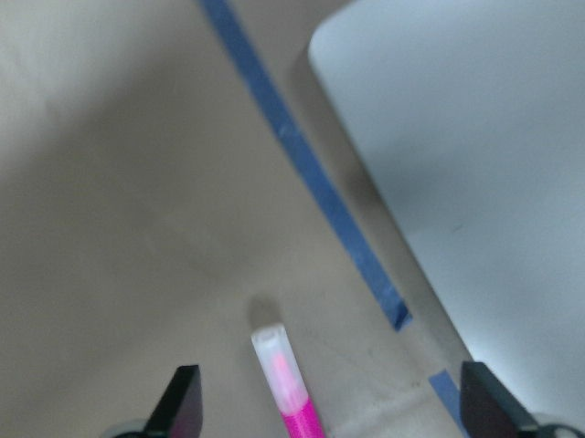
Question: In this picture, how far from the camera is pixel (130, 318)?
Answer: Roughly 18.8 cm from the viewpoint.

Question: In this picture, how far from the camera is pixel (316, 222)?
Answer: Roughly 18.1 cm from the viewpoint.

Question: In this picture, how far from the camera is pixel (87, 421)?
Answer: Roughly 20.0 cm from the viewpoint.

Question: In this picture, how far from the camera is pixel (234, 361)?
Answer: Roughly 19.6 cm from the viewpoint.

Question: In this picture, how far from the camera is pixel (529, 376)?
Answer: Roughly 20.1 cm from the viewpoint.

Question: In this picture, how far from the camera is pixel (131, 353)?
Answer: Roughly 19.2 cm from the viewpoint.

Question: From where this photo was taken, how far away is pixel (194, 133)?
Answer: Estimated at 16.9 cm.

